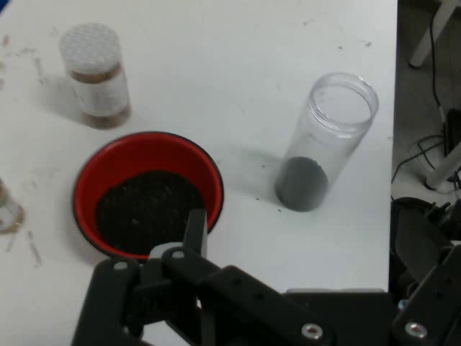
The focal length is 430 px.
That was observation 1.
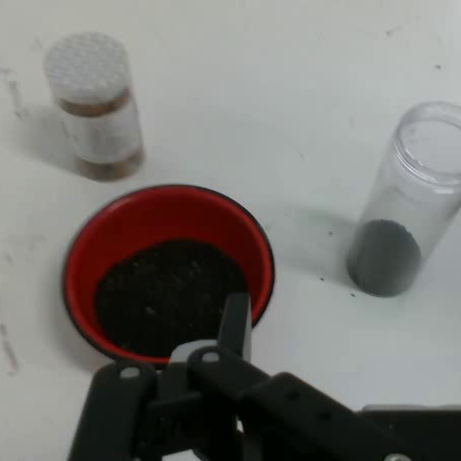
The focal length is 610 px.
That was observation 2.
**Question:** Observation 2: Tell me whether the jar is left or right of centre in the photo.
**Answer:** Right.

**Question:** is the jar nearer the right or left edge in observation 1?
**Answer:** Right.

